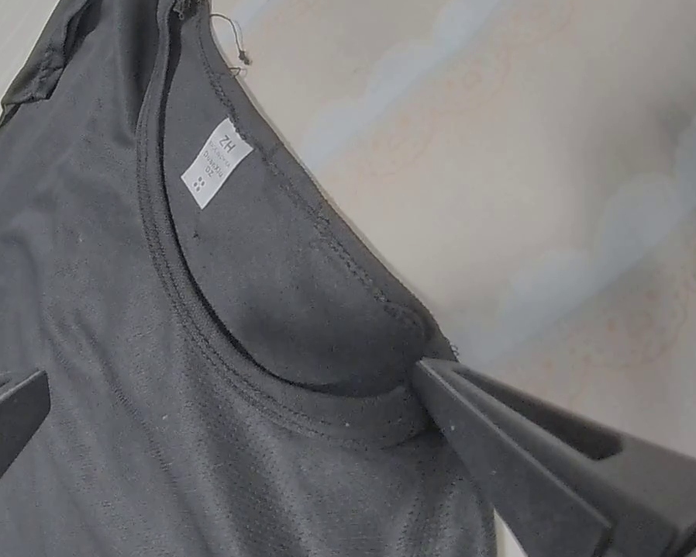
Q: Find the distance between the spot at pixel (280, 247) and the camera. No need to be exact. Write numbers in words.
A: Thirteen centimetres.
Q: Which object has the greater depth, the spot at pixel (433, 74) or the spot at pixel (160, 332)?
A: The spot at pixel (160, 332).
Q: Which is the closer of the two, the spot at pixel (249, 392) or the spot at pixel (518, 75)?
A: The spot at pixel (518, 75).
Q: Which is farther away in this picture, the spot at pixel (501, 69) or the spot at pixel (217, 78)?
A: The spot at pixel (217, 78).
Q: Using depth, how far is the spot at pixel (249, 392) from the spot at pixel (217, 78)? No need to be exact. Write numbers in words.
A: Twelve centimetres.
